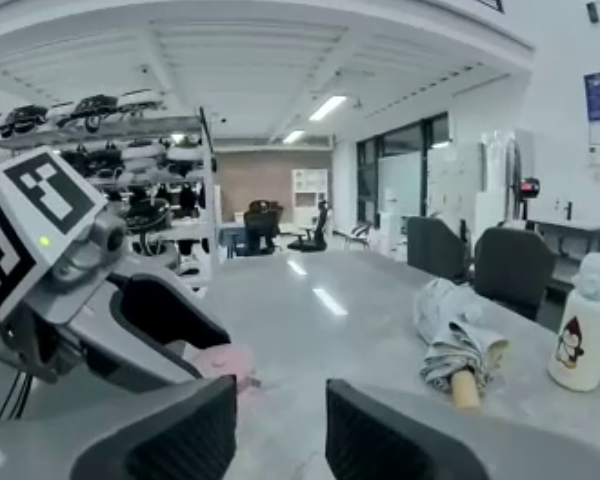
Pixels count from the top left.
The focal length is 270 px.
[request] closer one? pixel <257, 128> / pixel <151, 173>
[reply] pixel <151, 173>
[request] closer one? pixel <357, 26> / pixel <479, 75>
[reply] pixel <357, 26>
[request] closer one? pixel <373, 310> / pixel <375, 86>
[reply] pixel <373, 310>
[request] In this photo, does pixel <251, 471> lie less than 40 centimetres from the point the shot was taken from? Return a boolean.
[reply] true
